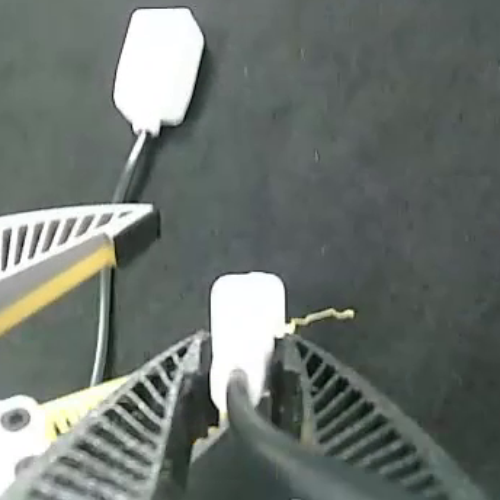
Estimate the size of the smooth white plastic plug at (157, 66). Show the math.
Real size: about 5.4 cm
Opposite edges: (143, 131), (171, 8)
Size in pixels = sqrt((171 - 143)^2 + (131 - 8)^2) = 126 px
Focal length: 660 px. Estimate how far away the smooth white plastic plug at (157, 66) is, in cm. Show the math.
Depth = focal length * real size / size in pixels = 660 * 5.4 / 126 = 28.3 cm
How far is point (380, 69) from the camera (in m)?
0.267
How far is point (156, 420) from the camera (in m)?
0.100
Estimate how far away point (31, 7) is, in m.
0.328
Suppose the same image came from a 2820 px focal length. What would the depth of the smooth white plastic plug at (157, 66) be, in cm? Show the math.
Depth = focal length * real size / size in pixels = 2820 * 5.4 / 126 = 120.9 cm
